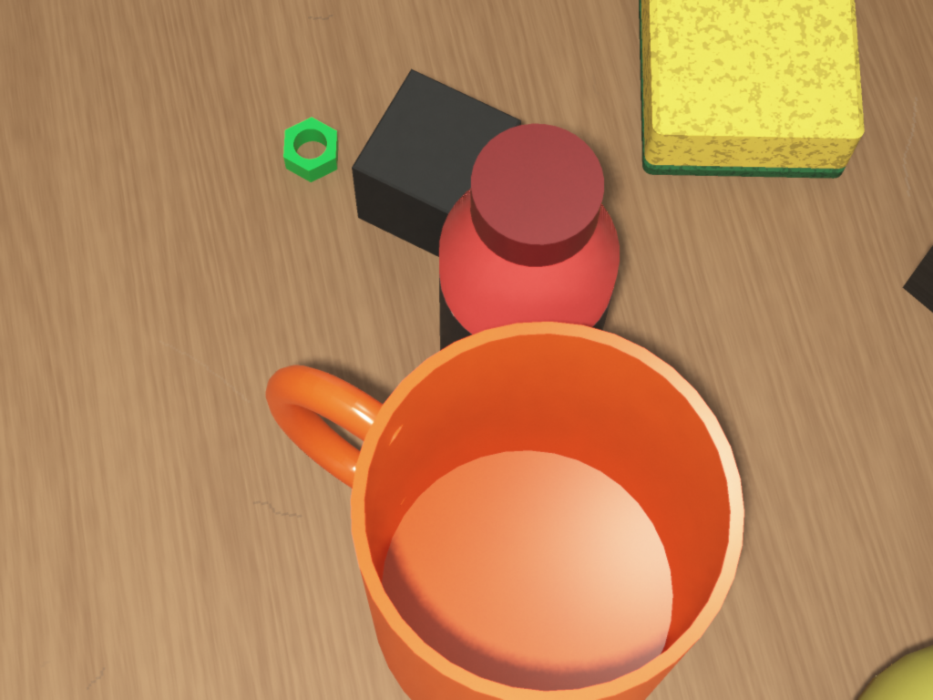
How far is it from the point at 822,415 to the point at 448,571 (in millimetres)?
120

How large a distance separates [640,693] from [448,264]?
0.365ft

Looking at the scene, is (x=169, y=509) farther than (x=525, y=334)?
Yes

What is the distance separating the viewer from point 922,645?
1.483 ft

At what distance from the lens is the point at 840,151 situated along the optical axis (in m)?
0.48

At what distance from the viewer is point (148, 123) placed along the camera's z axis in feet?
1.66

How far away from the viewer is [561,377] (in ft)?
1.32

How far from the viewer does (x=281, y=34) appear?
516mm

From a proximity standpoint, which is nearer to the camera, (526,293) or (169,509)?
(526,293)

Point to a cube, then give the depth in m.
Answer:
(423, 159), 0.461 m

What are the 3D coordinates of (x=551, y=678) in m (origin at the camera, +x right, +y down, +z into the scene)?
(0.024, 0.091, 0.444)

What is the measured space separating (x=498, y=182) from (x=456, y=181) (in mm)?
100

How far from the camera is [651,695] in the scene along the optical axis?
0.45 meters

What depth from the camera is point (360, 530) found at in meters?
0.36

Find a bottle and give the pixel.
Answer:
(528, 237)

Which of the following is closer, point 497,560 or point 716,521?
point 716,521

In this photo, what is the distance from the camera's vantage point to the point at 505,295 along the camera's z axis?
14.94 inches

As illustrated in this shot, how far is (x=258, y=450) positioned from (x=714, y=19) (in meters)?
0.19

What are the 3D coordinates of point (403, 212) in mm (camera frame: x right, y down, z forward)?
(-19, -40, 472)
